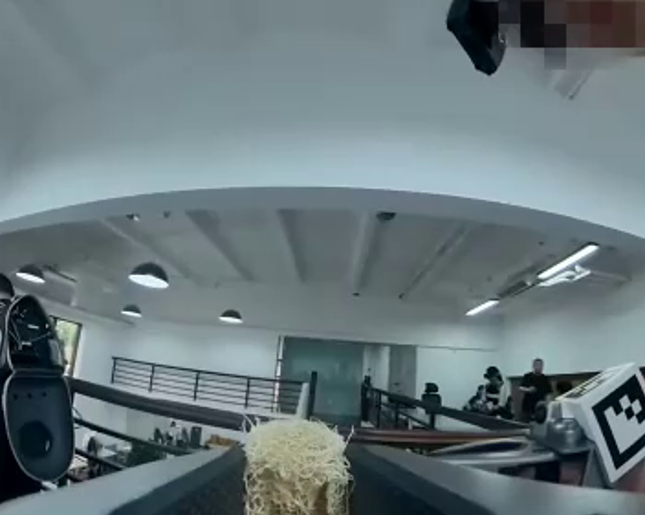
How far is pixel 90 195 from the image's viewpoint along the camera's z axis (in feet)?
5.244

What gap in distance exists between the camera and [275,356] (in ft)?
21.392

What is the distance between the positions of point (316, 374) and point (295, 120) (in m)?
6.281

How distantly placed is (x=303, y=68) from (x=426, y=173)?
1.201 metres

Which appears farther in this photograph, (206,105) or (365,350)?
(365,350)

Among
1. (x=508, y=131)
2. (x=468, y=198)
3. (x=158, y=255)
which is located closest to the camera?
(x=468, y=198)

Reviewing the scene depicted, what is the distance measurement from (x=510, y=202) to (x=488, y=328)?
20.908ft

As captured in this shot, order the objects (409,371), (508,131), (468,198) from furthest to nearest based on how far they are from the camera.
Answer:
(409,371) → (508,131) → (468,198)

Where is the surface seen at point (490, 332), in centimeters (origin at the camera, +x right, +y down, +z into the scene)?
(438.3, 179.1, 648.3)

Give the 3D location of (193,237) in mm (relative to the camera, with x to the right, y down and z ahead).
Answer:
(-2485, -452, 5069)

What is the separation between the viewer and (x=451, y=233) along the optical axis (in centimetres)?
434.9

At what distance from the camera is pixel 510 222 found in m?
1.596

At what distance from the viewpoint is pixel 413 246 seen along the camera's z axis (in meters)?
4.963

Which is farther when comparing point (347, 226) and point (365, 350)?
point (365, 350)

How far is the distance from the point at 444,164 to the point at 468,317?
6.286 m

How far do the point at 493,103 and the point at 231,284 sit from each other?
6.550 meters

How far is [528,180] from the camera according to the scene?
4.953 ft

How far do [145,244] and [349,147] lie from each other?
5059 millimetres

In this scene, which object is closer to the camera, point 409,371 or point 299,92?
point 299,92

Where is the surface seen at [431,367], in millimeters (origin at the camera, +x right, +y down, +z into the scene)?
(2752, 2628, 6285)

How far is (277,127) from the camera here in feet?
5.487

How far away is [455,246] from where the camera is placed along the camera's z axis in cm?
446.4

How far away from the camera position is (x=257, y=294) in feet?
22.519
